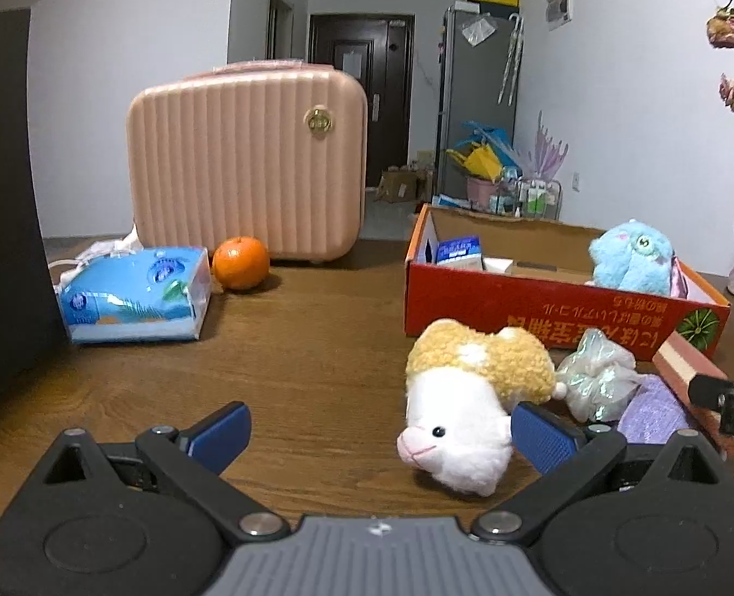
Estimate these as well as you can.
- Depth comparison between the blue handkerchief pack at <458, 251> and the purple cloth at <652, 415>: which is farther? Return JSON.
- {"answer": "blue handkerchief pack"}
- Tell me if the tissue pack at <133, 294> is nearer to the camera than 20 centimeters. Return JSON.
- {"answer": false}
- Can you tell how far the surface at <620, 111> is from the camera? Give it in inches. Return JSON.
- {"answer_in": 49.0}
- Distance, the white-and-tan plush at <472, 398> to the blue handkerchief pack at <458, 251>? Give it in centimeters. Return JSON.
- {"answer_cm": 28.4}
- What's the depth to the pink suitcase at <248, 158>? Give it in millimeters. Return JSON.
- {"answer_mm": 438}
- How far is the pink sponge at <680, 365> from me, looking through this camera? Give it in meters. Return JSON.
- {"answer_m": 0.223}
